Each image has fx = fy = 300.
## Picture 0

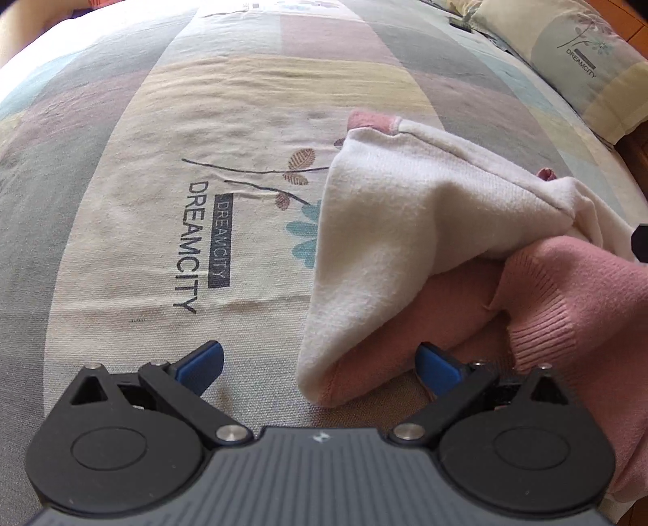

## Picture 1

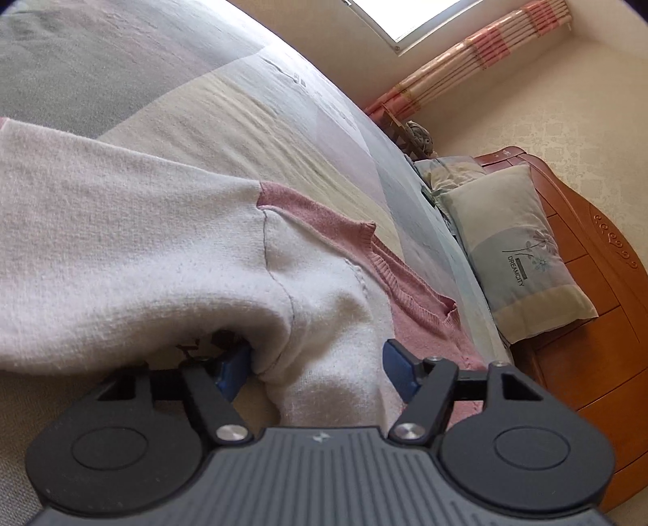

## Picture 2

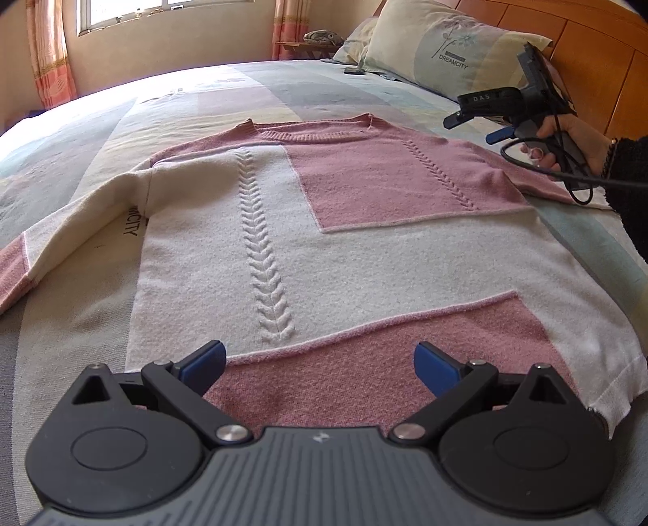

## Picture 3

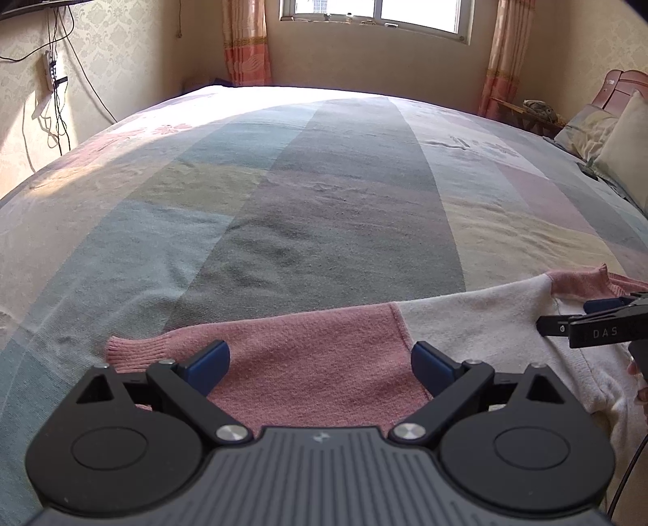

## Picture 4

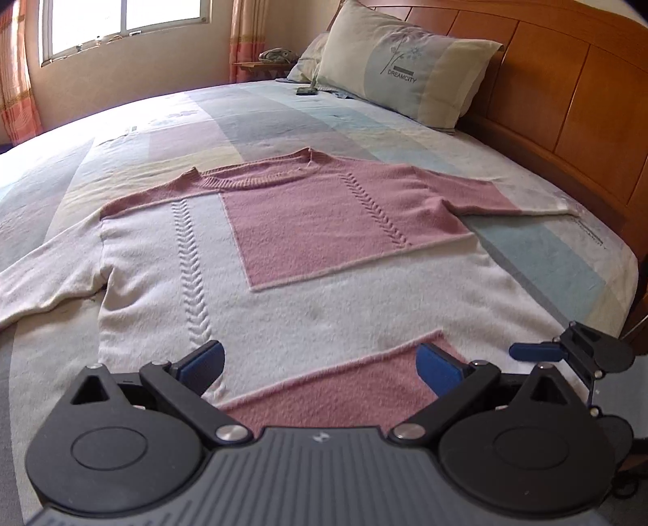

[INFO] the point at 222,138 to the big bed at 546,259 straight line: 48.7 centimetres.
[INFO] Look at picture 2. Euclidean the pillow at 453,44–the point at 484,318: 91.1 centimetres.
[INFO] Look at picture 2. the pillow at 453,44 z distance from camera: 65.7 centimetres.
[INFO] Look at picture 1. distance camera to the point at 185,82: 22.9 centimetres.
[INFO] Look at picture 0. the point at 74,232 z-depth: 17.1 centimetres.
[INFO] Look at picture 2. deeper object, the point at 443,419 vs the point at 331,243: The point at 331,243.
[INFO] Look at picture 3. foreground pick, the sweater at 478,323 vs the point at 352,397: The point at 352,397.
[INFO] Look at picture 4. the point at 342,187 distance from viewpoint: 33.2 centimetres.
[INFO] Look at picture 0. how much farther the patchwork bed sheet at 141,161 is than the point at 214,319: 4.2 centimetres.
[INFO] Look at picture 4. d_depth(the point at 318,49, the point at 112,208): 97.4 centimetres.
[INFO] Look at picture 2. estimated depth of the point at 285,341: 17.7 centimetres.
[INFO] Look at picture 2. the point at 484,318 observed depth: 20.2 centimetres.
